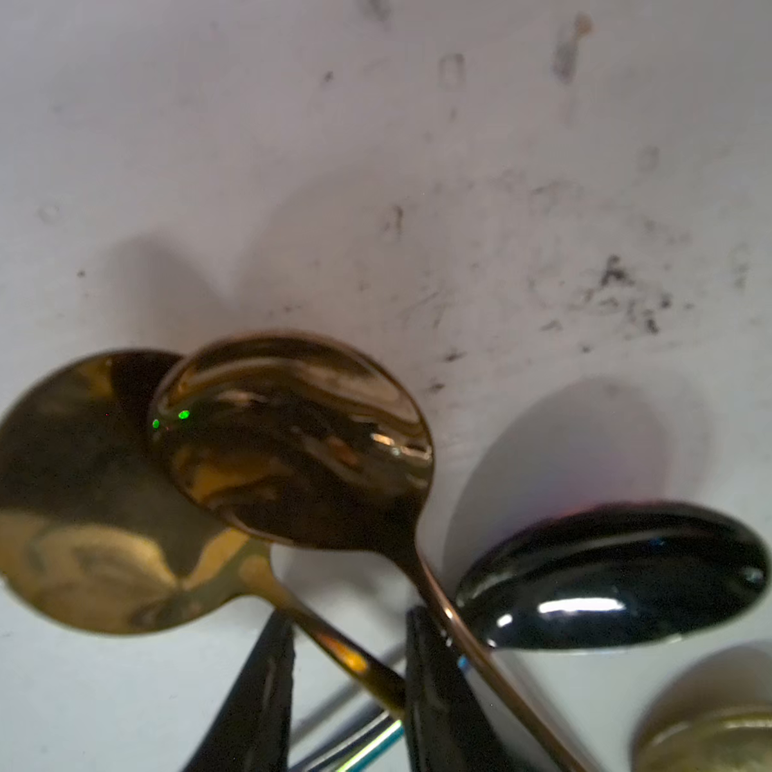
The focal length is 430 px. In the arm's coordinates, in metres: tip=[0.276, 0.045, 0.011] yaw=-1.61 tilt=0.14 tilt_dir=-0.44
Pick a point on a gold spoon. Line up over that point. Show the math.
Gold spoon: pixel (748, 738)
Spot straight below the gripper: (342, 630)
Gap right in the picture ~ 0.099 m
Gap up in the picture ~ -0.031 m
Picture right, in the arm's axes = (cos(yaw), sin(yaw)) = (cos(-1.61), sin(-1.61)) = (-0.039, -0.999)
Picture up, in the arm's axes = (-sin(yaw), cos(yaw)) = (0.999, -0.039)
Move = gap right * picture right + gap up * picture up = 0.099 * (-0.039, -0.999) + (-0.031) * (0.999, -0.039) = (-0.035, -0.098) m
Goal = tip + move = (0.276, 0.045) + (-0.035, -0.098) = (0.241, -0.053) m
Length of the move = sqrt((-0.035)**2 + (-0.098)**2) = 0.104 m
Lined up before the move (within 0.02 m)? 0.104 >= 0.02, so no
